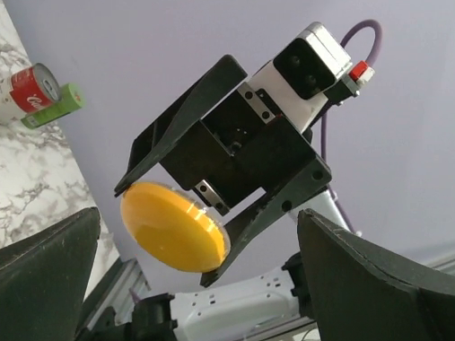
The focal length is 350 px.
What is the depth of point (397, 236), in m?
0.818
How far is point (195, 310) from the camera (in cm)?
53.4
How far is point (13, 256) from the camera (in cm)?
9.2
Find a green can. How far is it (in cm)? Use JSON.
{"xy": [72, 100], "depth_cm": 62.8}
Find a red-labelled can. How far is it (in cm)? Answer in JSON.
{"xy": [30, 91], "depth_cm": 53.6}
